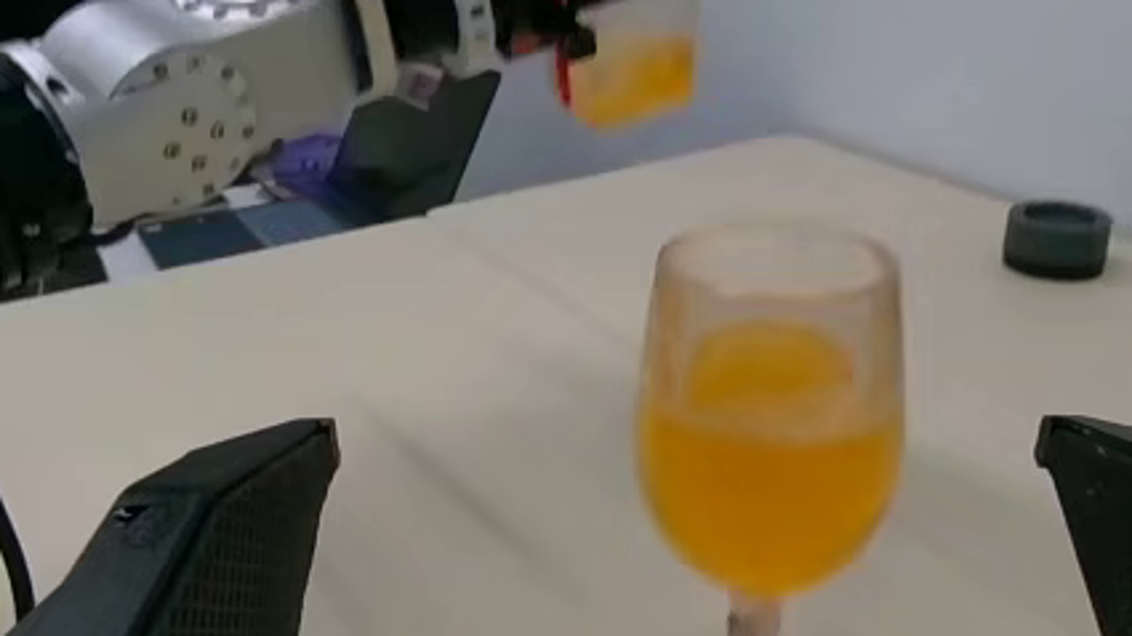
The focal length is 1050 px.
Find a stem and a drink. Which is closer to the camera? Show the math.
Stem: pixel (752, 618), depth ≈ 26.6 cm
Drink: pixel (771, 456), depth ≈ 22.8 cm
Depths: 22.8 < 26.6
Closer to the camera: drink
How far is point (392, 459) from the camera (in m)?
0.477
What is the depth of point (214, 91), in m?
0.320
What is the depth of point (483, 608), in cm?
38.6
